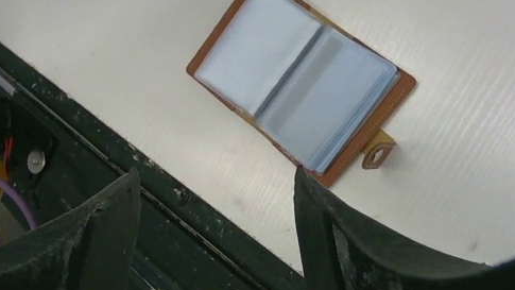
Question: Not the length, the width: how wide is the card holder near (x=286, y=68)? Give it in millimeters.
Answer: 99

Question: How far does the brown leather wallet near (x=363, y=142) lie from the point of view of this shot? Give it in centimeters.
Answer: 30.1

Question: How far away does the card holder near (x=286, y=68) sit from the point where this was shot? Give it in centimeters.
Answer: 33.0

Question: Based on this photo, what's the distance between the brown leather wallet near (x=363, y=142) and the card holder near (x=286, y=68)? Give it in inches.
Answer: 3.3

